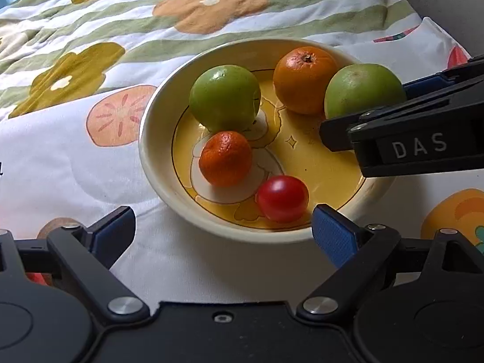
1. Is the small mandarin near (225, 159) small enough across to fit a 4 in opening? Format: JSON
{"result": true}
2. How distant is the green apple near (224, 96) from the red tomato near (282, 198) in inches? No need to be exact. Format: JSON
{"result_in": 3}
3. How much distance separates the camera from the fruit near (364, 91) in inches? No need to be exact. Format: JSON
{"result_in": 7}
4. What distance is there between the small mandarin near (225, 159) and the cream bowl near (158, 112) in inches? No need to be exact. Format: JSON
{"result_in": 3}
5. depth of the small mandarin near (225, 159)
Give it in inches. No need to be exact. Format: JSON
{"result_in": 9}
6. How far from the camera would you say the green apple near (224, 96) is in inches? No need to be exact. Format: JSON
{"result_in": 10}
